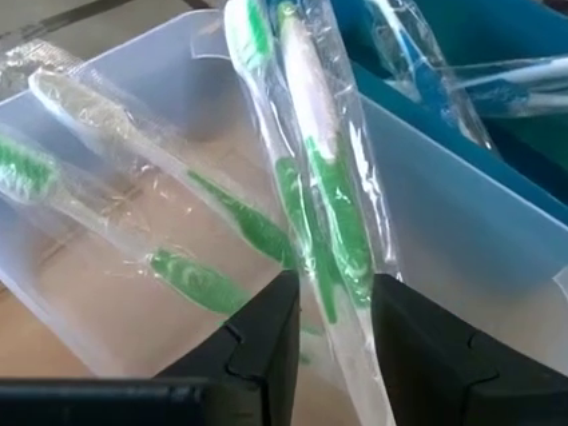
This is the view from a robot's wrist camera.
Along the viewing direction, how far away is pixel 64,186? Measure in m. 0.128 meters, roughly.
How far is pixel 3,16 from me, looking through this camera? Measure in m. Its depth is about 1.587 meters.
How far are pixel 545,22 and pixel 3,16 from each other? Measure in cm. About 188.2 centimeters, straight-line.
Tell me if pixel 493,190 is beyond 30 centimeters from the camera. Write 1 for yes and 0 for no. 0
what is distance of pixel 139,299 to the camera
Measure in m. Around 0.173 meters.
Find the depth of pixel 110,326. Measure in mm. Looks like 165 millimeters.
